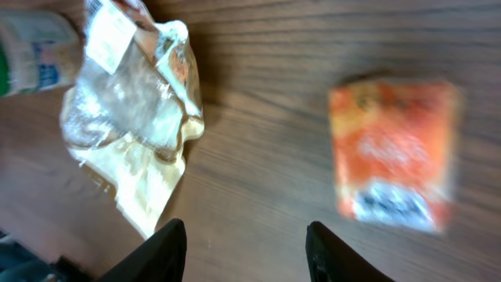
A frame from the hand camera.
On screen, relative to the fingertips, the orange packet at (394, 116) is higher.
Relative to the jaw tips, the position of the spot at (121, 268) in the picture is lower.
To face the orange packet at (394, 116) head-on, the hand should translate 3 inches right and 1 inch up.
